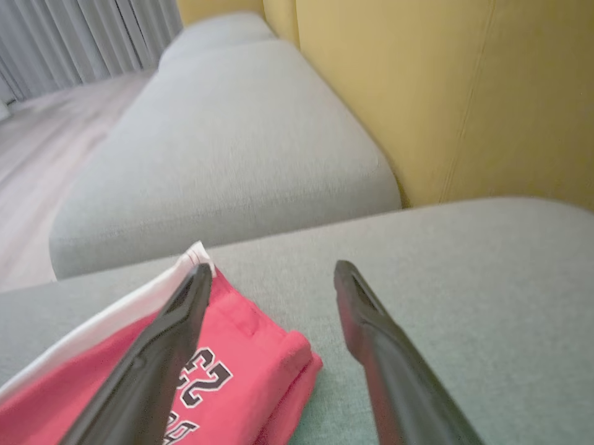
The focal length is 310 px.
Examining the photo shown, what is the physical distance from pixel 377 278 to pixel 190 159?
0.358m

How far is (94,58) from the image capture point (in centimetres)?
278.7

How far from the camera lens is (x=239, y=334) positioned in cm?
20.0

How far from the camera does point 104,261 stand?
41.6 centimetres

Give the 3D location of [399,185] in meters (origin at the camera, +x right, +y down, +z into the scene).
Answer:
(0.160, -0.057, 0.505)

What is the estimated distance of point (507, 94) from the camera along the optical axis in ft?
1.149

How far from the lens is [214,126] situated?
0.553 meters

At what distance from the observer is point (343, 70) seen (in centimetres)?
70.3

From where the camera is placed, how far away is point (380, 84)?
52.7 centimetres

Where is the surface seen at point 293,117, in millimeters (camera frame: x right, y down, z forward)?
(-7, -190, 572)

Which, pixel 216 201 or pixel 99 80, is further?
pixel 99 80

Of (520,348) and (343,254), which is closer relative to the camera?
(520,348)

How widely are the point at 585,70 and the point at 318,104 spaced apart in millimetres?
393

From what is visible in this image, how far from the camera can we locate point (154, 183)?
1.479 feet

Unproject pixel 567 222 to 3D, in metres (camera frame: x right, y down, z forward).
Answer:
(0.254, 0.001, 0.304)

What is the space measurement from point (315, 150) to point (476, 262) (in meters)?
0.286

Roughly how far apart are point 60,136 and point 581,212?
2.333 metres

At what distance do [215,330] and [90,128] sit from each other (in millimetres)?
2128

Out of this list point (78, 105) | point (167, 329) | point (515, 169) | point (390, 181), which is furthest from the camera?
point (78, 105)

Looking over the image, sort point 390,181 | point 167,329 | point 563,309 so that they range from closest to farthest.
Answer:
1. point 167,329
2. point 563,309
3. point 390,181

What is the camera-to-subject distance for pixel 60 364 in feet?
0.575

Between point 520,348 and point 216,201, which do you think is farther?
point 216,201

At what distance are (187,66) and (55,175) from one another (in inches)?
35.85
